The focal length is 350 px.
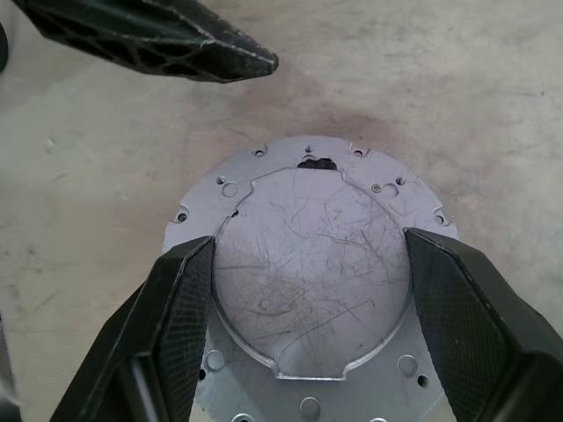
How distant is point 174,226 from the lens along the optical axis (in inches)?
4.36

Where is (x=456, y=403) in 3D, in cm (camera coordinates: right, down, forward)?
(3.7, 4.0, 7.1)

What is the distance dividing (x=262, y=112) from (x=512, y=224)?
12.0 cm

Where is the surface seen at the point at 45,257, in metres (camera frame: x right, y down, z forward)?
(-0.105, 0.020, 0.156)

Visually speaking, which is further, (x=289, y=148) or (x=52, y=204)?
(x=52, y=204)

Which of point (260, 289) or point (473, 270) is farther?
point (260, 289)

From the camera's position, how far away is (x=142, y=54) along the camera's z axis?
0.303ft

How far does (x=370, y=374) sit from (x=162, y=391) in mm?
54

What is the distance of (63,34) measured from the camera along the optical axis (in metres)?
0.090

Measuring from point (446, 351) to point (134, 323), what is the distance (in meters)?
0.066

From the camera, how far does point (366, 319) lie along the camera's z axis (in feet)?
0.308

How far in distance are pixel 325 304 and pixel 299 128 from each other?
0.095 meters

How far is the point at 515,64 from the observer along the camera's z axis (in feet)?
0.538

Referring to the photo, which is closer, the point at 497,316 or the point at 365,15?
the point at 497,316

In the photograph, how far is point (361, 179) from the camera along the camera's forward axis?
11.2 centimetres

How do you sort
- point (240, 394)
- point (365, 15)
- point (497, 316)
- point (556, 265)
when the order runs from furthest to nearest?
1. point (365, 15)
2. point (556, 265)
3. point (240, 394)
4. point (497, 316)

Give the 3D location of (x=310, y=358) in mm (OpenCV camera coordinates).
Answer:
(9, 38, 90)

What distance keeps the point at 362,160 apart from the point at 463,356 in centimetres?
6.6

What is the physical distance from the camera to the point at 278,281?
98 millimetres

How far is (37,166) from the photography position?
0.172m

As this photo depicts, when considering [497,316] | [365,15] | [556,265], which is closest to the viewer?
[497,316]

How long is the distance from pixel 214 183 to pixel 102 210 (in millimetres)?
75

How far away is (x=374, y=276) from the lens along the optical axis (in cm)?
9.9
